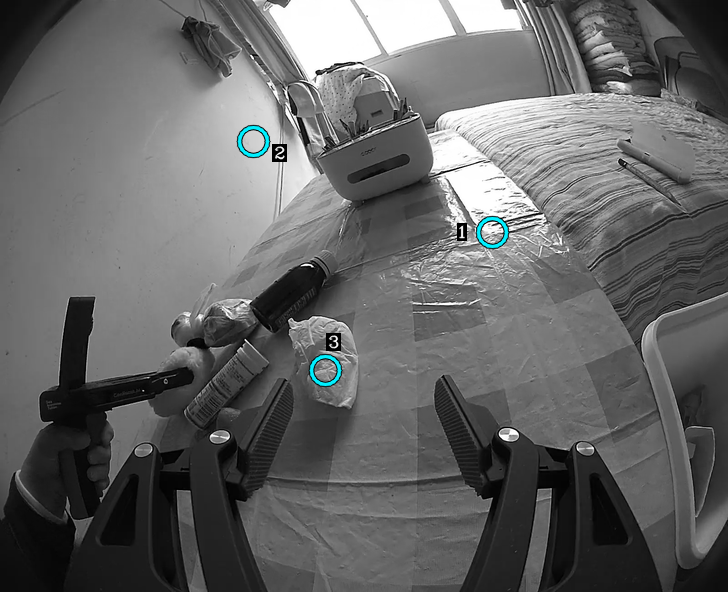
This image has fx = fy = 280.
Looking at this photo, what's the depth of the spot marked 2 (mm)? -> It's roughly 1030 millimeters from the lens.
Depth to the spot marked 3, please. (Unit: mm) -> 195 millimeters, roughly.
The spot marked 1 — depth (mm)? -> Looks like 272 millimeters.
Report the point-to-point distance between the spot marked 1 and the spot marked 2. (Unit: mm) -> Around 1203 millimeters, point to point.
